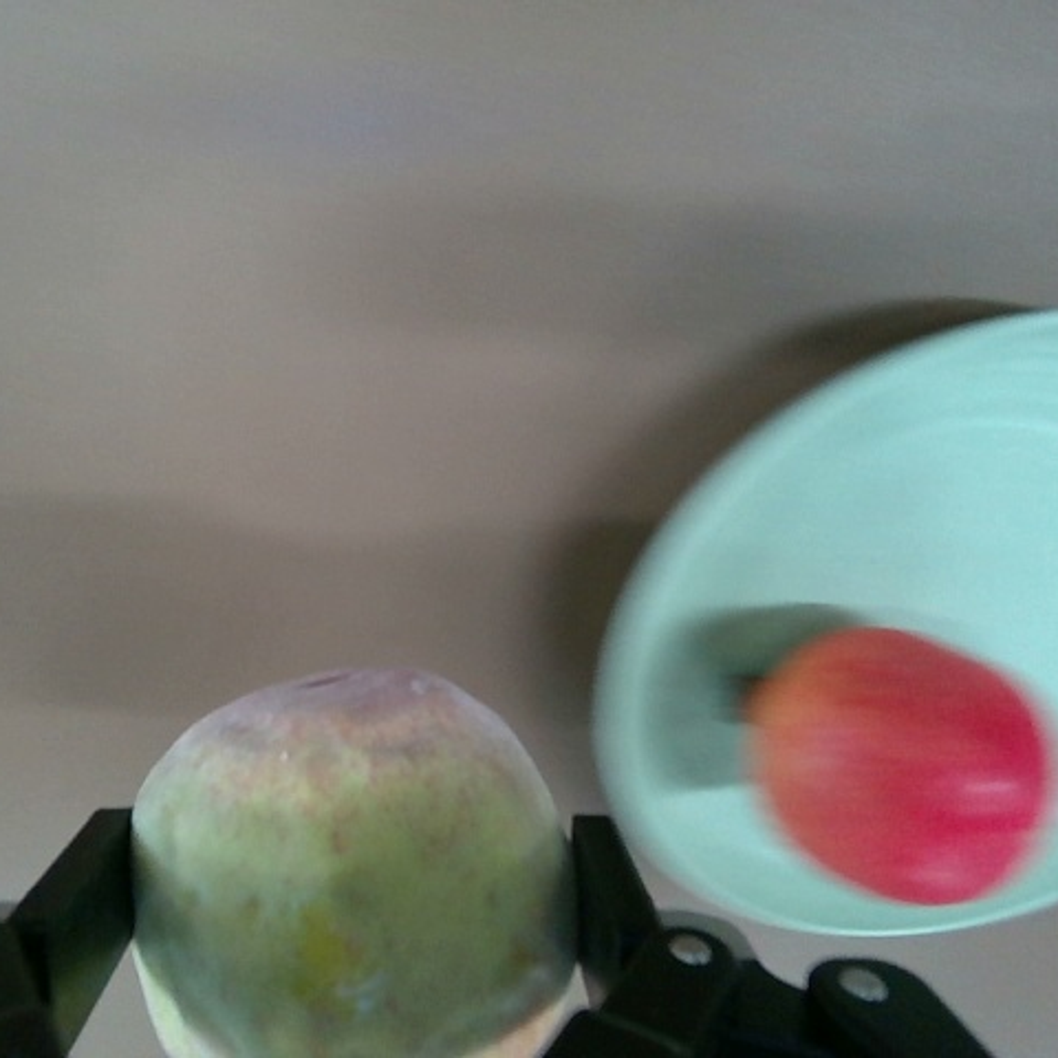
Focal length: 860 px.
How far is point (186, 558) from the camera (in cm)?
25.7
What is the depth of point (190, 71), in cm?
20.2
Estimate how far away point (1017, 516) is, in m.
0.259
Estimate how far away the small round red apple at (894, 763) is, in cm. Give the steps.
Actual span ≈ 7.1 cm
Endpoints: (843, 876), (947, 647)
Apparent span = √((947 − 843)² + (876 − 647)²) = 252 px
Depth = focal length × actual span ÷ apparent span = 860 × 7.1 ÷ 252 = 24.2 cm
